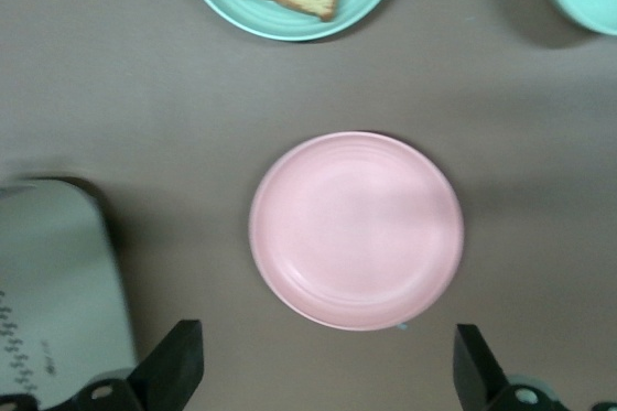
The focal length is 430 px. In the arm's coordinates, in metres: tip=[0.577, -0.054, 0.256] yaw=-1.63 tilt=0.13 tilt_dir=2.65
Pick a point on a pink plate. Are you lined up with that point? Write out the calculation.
Pink plate: at (356, 218)
Going straight down, the gripper lands at: (359, 195)
Gap right in the image ≈ -0.004 m
Gap up in the image ≈ -0.023 m
Image right, in the arm's axes = (cos(yaw), sin(yaw)) = (cos(-1.63), sin(-1.63)) = (-0.059, -0.998)
Image up, in the arm's axes = (-sin(yaw), cos(yaw)) = (0.998, -0.059)
Move = gap right · image right + gap up · image up = -0.004 · (-0.059, -0.998) + (-0.023) · (0.998, -0.059) = (-0.023, 0.005) m
New position = tip + move = (0.577, -0.054) + (-0.023, 0.005) = (0.554, -0.049) m
Distance to move = √((-0.023)² + 0.005²) = 0.024 m
Lined up (within 0.02 m)? 0.024 ≥ 0.02, so no
